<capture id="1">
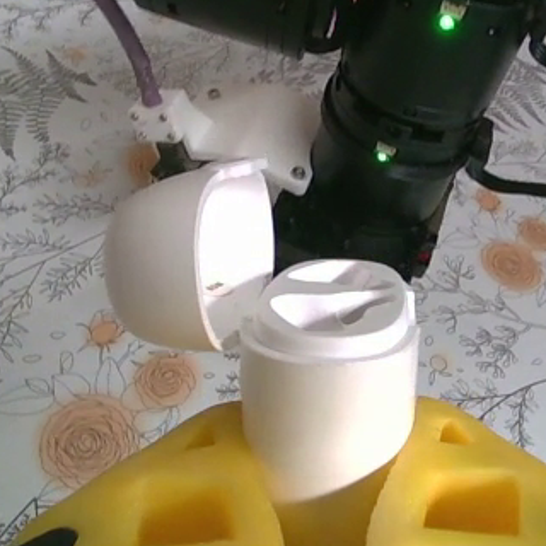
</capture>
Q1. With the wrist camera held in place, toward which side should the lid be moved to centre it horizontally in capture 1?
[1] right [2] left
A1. 1

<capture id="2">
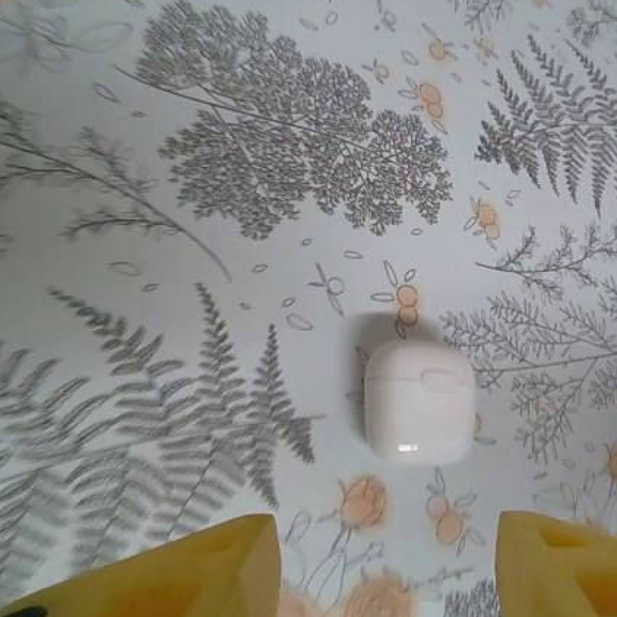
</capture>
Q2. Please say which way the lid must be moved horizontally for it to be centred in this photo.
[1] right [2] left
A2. 2

